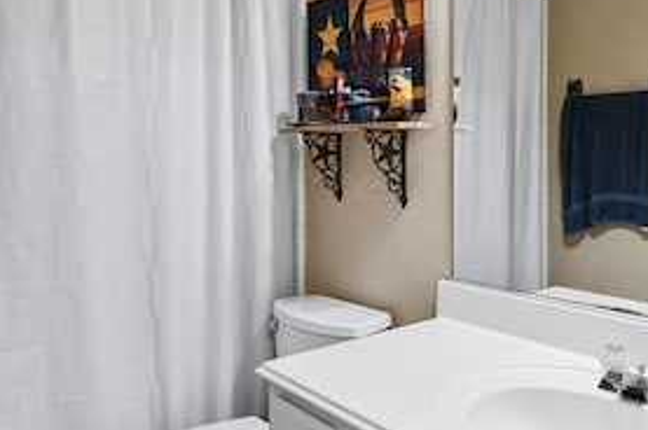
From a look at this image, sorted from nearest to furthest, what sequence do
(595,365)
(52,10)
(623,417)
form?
(623,417)
(595,365)
(52,10)

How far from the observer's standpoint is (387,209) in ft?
5.90

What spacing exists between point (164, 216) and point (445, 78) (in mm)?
949

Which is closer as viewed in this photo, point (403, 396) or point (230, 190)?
point (403, 396)

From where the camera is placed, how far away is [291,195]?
220 cm

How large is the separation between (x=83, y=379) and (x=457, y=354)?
1094 mm

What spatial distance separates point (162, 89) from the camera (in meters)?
1.91

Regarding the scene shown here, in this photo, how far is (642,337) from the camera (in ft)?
3.62

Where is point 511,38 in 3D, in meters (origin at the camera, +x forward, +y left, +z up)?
(1.41, -0.48, 0.45)

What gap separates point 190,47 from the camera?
194 centimetres

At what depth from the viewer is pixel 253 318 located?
83.8 inches

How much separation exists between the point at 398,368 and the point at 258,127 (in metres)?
1.10

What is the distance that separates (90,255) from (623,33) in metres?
1.51

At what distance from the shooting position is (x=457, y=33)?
152 cm

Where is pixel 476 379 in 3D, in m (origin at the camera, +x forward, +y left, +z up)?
(1.15, -0.31, -0.32)

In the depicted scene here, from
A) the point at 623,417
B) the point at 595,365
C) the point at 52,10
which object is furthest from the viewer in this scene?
the point at 52,10

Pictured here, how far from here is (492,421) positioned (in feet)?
3.60

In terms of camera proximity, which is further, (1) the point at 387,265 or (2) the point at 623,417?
(1) the point at 387,265

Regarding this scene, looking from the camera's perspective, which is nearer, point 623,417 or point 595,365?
point 623,417

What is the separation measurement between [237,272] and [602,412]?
52.5 inches

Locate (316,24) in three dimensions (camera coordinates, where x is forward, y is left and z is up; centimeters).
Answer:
(203, 1, 65)

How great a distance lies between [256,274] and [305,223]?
0.79 feet

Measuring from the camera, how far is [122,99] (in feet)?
6.08
